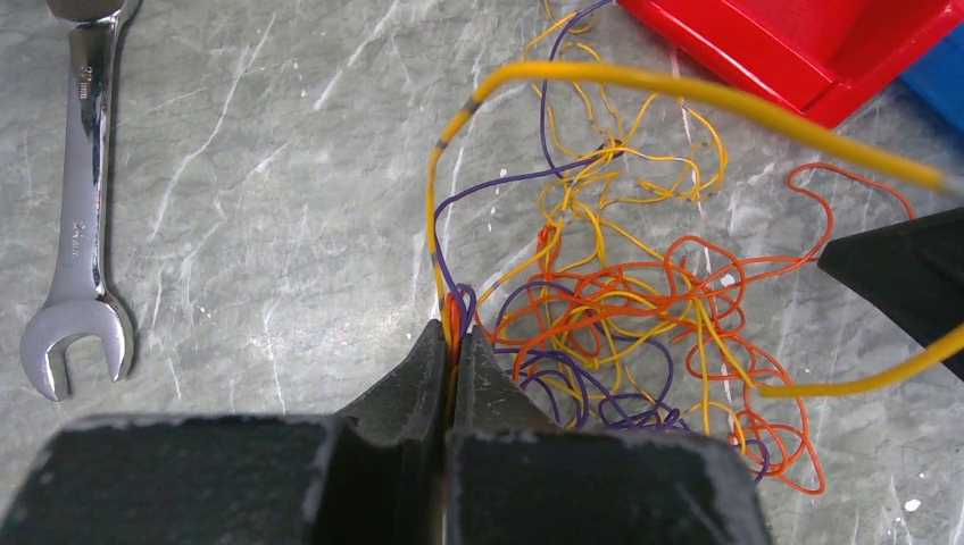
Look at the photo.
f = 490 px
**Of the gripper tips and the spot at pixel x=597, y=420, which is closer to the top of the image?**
the gripper tips

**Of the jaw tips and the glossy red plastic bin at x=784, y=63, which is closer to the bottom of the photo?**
the jaw tips

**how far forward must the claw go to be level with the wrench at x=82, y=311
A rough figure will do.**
approximately 5cm

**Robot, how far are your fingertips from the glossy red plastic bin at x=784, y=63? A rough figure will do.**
approximately 20cm

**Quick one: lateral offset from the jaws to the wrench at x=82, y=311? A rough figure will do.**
left by 18cm

